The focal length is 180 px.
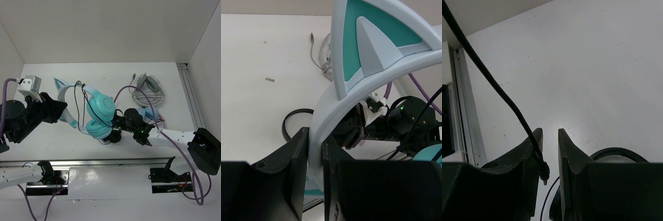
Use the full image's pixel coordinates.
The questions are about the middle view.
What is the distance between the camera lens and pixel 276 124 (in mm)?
558

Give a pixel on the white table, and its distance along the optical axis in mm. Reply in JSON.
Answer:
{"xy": [230, 69], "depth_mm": 569}

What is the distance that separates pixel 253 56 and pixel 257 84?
117mm

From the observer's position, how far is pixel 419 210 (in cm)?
3.0

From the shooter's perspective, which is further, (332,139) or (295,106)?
(295,106)

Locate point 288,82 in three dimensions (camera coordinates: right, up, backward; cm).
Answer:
(-15.2, 10.1, -63.9)

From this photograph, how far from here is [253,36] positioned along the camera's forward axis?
65.9 centimetres

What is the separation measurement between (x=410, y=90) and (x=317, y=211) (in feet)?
2.221

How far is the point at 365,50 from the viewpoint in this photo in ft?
0.263

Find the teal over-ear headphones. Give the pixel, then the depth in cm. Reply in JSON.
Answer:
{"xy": [377, 51], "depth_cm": 8.0}

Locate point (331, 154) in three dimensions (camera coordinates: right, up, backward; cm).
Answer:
(0.0, -2.2, -9.0)

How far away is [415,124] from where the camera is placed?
0.323m

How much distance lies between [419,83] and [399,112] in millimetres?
622

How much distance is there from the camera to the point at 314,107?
0.638 meters

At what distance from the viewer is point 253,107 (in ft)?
1.804

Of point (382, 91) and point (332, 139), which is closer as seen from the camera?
point (332, 139)

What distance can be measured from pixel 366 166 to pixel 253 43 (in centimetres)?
72.6

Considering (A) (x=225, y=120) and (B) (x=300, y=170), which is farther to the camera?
(A) (x=225, y=120)

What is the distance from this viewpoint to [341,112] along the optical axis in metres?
0.099
